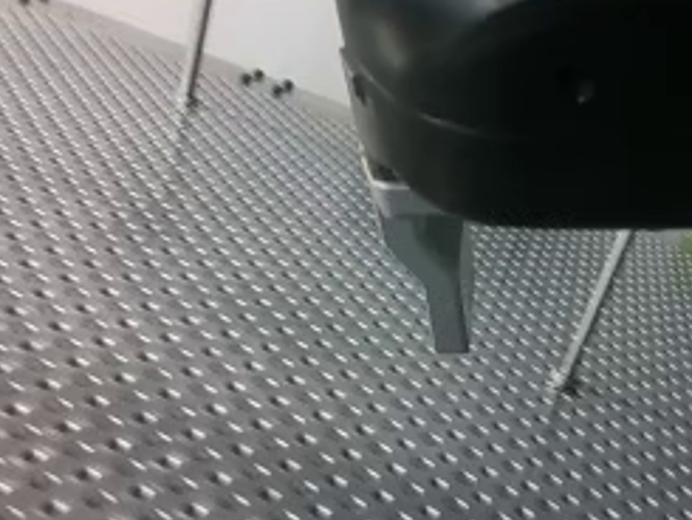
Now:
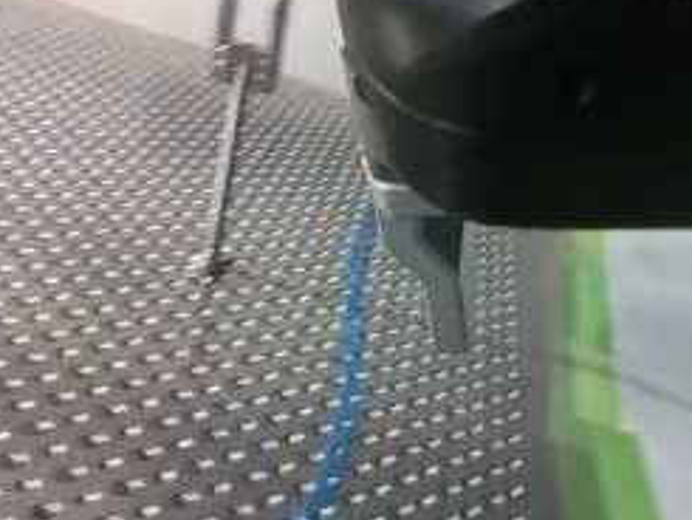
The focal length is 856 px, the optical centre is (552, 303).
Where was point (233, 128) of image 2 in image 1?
[611, 261]
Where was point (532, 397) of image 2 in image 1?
out of view
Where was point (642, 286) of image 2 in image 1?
out of view
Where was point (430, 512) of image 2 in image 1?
out of view
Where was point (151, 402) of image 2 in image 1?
out of view
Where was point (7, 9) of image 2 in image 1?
[321, 118]
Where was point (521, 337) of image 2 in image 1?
out of view
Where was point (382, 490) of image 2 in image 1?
out of view
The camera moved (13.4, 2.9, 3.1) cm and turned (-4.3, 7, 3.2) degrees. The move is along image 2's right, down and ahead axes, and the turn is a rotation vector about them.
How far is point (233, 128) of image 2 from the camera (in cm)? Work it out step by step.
Match in image 1: (611, 261)
Lens distortion: small
Without the rotation = (611, 261) rotated by (4.3, -7, -3.2) degrees = (502, 196)
Parallax in x = 502 - 233 = 269 px
Pixels from centre = 502 - 552 = -50 px
Depth = (focal length × move right - pixels from centre × move ahead) / parallax = (856 × 13.4 - (-50) × 3.1) / 269 = (11470.4 - (-155)) / 269 = 11625.4 / 269 = 43.2 cm
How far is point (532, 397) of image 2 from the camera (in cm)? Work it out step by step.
Match in image 1: out of view, so can't triangulate
Estimated depth ≈ 46.6 cm
